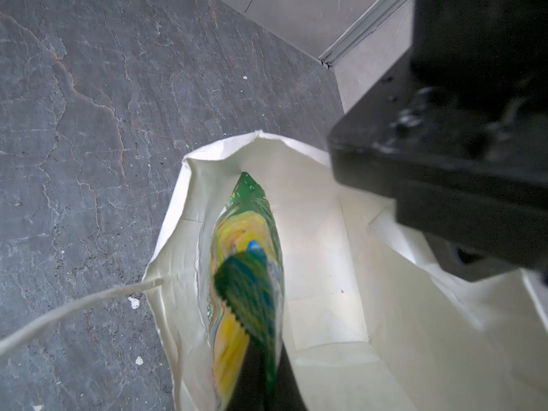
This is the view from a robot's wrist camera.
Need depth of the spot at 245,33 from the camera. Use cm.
45.3

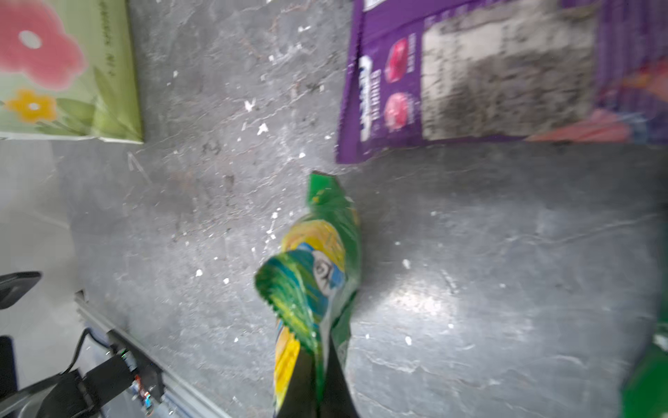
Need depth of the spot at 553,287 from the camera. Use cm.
12.8

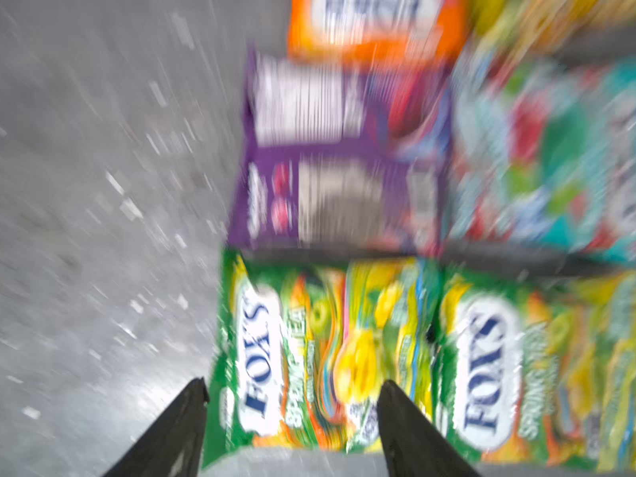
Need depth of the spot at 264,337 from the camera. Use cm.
16.8

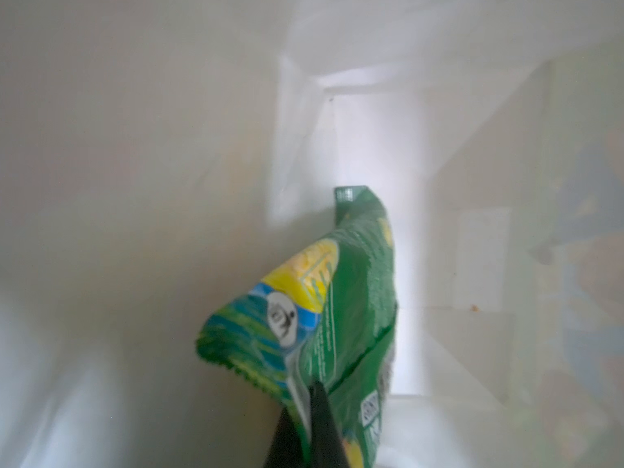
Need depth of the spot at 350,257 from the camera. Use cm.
12.3

